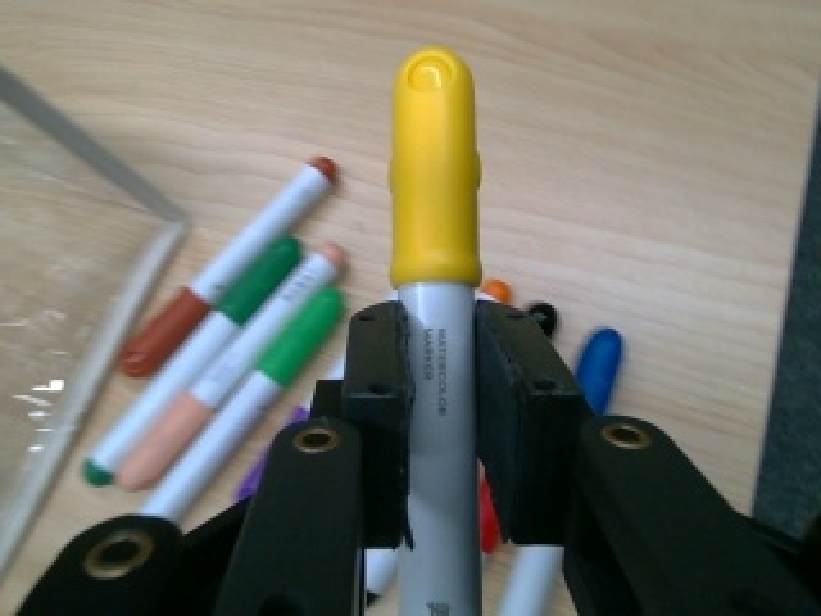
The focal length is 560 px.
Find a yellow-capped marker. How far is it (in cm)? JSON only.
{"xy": [434, 193], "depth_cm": 10.8}
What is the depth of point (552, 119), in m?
0.267
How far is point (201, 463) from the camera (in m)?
0.224
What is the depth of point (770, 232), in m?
0.231
